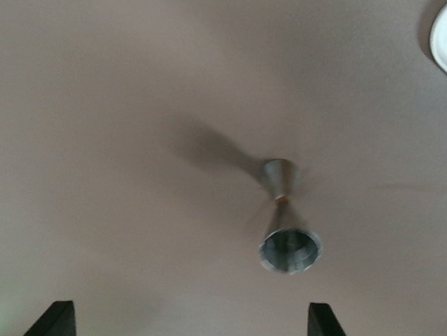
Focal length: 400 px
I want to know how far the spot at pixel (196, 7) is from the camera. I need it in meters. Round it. 0.33
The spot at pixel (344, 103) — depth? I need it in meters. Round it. 0.37
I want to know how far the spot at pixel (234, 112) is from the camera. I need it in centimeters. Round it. 38
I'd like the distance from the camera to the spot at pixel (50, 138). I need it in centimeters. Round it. 39
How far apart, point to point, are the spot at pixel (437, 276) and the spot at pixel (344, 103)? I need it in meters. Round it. 0.28
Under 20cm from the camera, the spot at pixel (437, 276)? no
